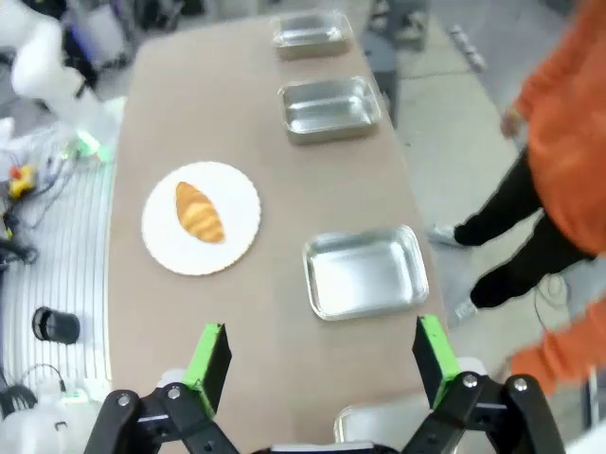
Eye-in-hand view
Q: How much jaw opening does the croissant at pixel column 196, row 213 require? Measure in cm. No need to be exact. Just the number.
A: 7
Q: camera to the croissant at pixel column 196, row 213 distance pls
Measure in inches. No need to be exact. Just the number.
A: 22
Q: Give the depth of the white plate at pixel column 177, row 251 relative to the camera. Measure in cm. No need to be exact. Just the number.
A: 58
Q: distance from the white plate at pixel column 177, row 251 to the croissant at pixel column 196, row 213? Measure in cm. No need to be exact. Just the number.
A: 8
